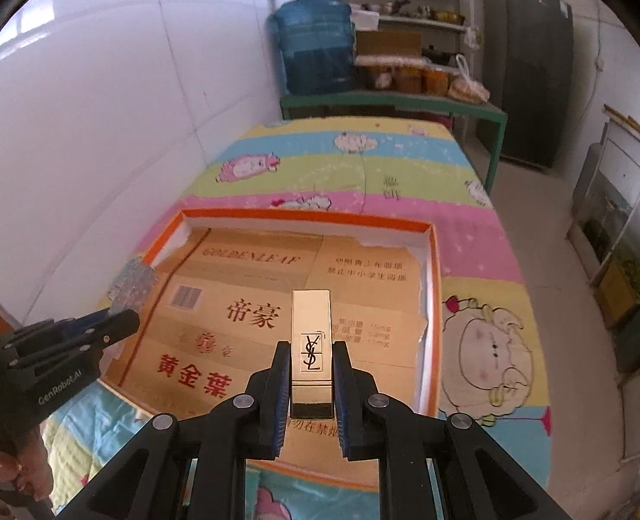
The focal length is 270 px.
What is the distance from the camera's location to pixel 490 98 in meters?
1.324

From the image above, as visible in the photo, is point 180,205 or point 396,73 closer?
point 180,205

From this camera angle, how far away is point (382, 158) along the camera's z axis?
42.0 centimetres

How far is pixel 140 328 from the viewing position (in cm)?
22.2

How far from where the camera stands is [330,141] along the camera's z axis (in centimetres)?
49.2

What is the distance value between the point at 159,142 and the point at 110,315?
338mm

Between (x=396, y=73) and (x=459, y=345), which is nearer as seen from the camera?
(x=459, y=345)

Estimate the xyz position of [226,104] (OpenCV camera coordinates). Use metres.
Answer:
(-0.217, -0.373, 0.530)

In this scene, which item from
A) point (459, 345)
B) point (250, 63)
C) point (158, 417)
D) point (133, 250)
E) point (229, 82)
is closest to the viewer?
point (158, 417)

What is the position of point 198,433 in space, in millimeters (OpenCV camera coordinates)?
(-37, 52, 62)

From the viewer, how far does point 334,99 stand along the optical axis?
31.37 inches

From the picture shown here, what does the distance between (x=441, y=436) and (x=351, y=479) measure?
0.368ft

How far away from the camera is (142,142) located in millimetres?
322

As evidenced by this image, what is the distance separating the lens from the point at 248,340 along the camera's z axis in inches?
8.13

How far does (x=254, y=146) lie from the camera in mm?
525

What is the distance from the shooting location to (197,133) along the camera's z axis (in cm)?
44.9

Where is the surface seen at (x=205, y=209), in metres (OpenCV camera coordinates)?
(-0.138, -0.063, 0.302)

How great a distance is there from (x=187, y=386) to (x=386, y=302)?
18.1cm

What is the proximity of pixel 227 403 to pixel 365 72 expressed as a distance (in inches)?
40.28

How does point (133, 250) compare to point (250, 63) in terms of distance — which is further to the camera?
point (250, 63)

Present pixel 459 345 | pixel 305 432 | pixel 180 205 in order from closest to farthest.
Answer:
pixel 305 432
pixel 459 345
pixel 180 205

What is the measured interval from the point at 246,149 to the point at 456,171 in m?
0.411

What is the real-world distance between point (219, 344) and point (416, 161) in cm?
39.9
